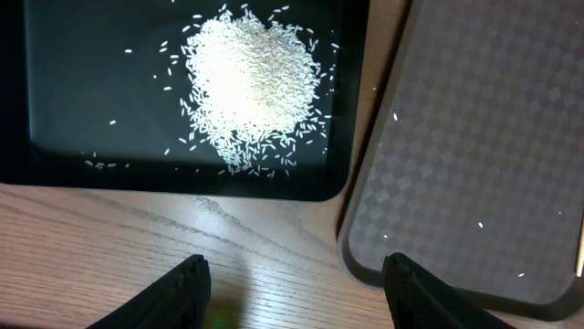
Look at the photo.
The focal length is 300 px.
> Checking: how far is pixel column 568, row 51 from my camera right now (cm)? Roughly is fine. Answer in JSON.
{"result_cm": 28}
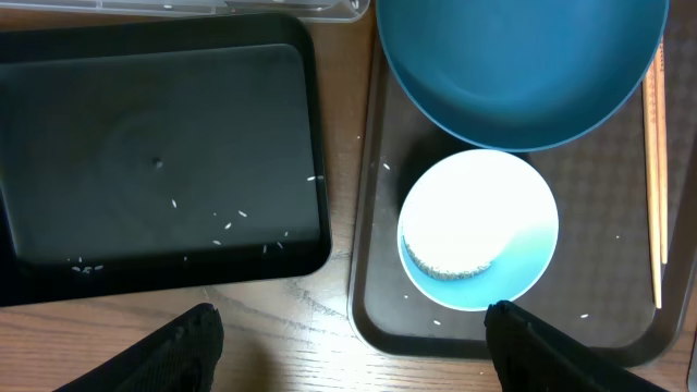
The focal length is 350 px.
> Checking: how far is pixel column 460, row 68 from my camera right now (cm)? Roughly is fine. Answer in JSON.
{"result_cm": 28}
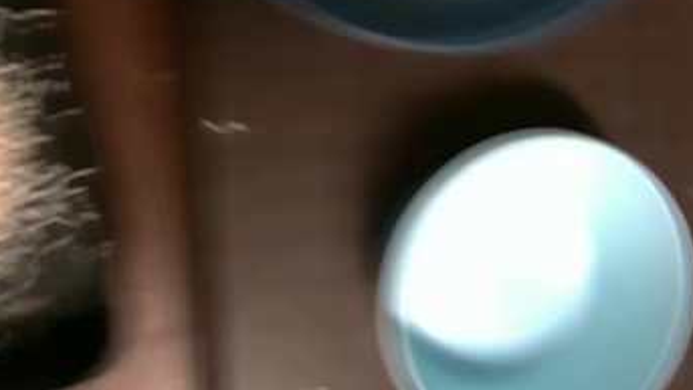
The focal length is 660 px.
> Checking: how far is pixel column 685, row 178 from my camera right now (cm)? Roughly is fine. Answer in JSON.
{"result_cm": 31}
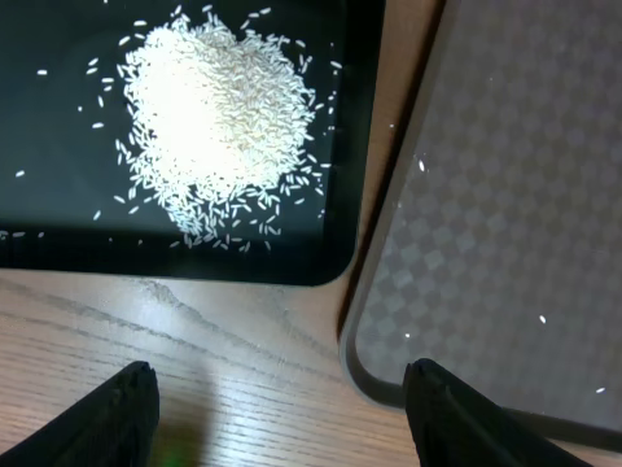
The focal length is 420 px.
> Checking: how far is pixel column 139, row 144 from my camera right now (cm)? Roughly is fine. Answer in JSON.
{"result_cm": 24}
